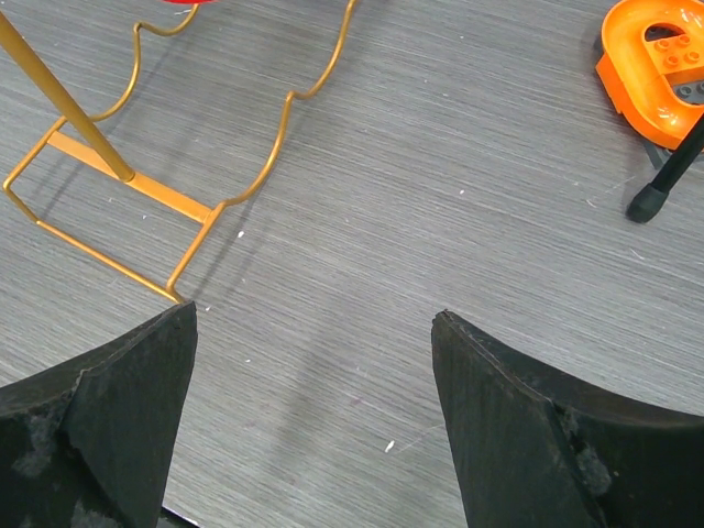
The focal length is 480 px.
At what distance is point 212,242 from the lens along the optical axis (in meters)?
0.361

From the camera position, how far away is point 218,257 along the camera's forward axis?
357 mm

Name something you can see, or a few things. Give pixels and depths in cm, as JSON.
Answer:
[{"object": "bench", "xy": [400, 220], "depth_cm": 36.7}]

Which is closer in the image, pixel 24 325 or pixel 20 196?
pixel 24 325

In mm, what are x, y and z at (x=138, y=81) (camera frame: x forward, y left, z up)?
(413, 192, 163)

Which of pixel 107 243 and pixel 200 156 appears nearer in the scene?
pixel 107 243

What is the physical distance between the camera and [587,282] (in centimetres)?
35.2

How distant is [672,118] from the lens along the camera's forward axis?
1.196 feet

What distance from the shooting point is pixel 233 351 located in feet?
1.094

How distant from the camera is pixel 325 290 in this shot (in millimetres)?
349

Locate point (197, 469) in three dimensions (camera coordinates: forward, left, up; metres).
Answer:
(0.307, 0.103, -0.136)

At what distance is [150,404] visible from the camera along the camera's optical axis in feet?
0.354

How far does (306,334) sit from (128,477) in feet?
0.797

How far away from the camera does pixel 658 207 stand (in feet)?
1.153

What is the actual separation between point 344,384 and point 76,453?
260mm

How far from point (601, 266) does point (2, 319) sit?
0.446 metres

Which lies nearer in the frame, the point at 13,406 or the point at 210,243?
the point at 13,406

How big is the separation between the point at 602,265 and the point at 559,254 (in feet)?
0.100
